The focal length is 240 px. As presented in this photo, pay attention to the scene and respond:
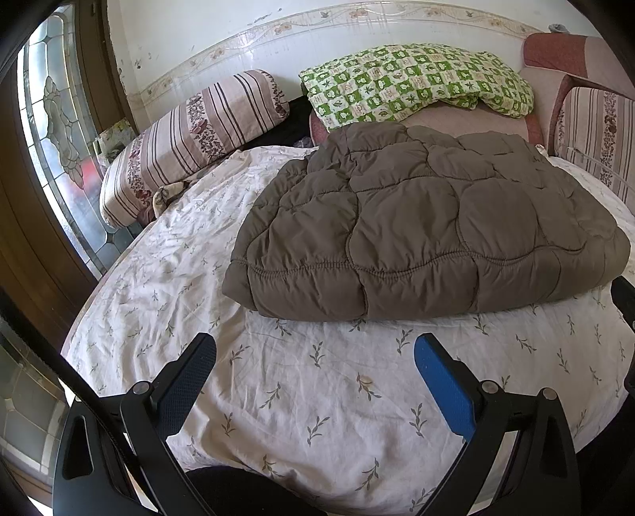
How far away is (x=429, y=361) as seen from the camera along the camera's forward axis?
0.091 metres

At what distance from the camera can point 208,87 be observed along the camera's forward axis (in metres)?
0.674

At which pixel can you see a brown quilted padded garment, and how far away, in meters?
(416,226), 0.183 meters

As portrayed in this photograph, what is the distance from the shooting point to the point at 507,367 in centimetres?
14.6

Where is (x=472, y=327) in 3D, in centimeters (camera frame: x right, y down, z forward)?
(14.5, 5.7, 18.8)

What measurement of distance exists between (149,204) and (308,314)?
0.781 meters

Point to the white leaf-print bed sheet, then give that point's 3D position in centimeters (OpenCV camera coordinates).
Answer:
[301,389], at (-1.2, 10.3, 18.5)

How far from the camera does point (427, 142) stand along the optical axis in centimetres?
27.4

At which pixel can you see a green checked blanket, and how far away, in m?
(412, 87), 0.468 m

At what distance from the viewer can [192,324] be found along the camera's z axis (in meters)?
0.258

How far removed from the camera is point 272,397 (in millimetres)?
182

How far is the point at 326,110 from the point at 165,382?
2.272ft

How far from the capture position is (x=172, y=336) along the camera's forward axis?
0.815ft

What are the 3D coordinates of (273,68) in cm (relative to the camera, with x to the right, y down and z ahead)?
(-16.9, -78.8, 73.5)

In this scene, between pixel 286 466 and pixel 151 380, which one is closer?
pixel 286 466

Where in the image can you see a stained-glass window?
(51,131)

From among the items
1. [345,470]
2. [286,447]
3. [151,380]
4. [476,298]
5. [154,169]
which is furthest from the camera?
[154,169]

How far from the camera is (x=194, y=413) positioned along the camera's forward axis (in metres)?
0.169

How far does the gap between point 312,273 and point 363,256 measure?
4.3 centimetres

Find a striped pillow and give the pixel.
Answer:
(190,135)

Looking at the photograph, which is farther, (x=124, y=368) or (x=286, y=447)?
(x=124, y=368)

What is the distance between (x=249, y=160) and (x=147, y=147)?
389mm
